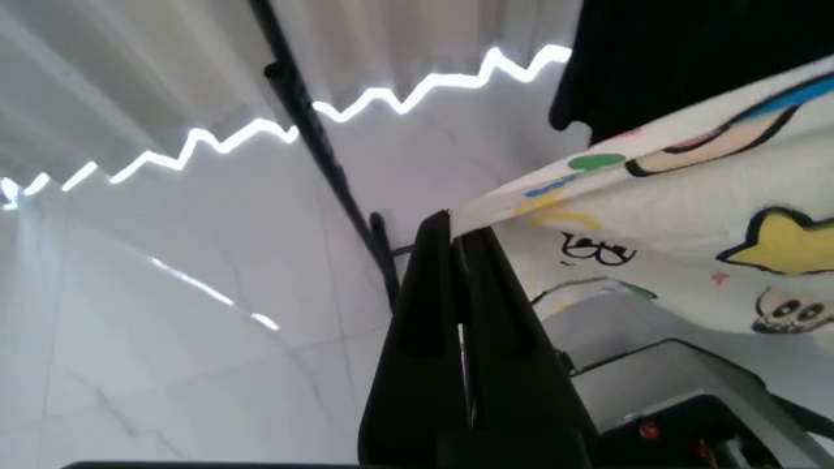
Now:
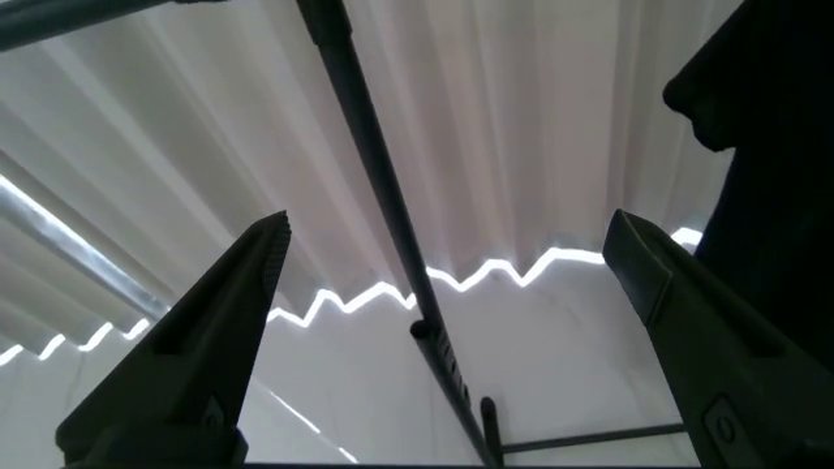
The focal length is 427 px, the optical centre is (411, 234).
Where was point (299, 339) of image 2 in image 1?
[175, 185]
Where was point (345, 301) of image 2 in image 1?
[221, 140]
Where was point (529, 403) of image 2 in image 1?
[413, 215]
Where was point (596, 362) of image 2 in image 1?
[470, 174]
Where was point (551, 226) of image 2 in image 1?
[428, 47]
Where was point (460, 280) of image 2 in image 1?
[340, 110]
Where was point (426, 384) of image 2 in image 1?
[316, 211]
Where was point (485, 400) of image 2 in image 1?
[374, 215]
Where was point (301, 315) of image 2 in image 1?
[174, 157]
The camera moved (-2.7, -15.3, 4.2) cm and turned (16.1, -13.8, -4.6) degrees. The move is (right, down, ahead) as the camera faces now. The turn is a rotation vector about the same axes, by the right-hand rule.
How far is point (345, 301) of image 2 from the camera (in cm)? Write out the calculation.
Same point in image 1: (221, 140)
Lens distortion: small
Without the rotation = (221, 140) rotated by (-16.1, 13.8, 4.6) degrees = (340, 255)
Disparity in y = 255 - 301 = -46 px
Pixels from centre = 255 - 234 = 21 px
Depth = (focal length × move down - pixels from centre × move ahead) / disparity = (427 × (-15.3) - 21 × 4.2) / (-46) = (-6533.1 - 88.2) / (-46) = -6621.3 / (-46) = 143.9 cm
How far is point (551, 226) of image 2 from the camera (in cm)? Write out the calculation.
Same point in image 1: (428, 47)
Lens distortion: small
Without the rotation = (428, 47) rotated by (-16.1, 13.8, 4.6) degrees = (539, 179)
Disparity in y = 179 - 226 = -47 px
Pixels from centre = 179 - 234 = -55 px
Depth = (focal length × move down - pixels from centre × move ahead) / disparity = (427 × (-15.3) - (-55) × 4.2) / (-47) = (-6533.1 - (-231)) / (-47) = -6302.1 / (-47) = 134.1 cm
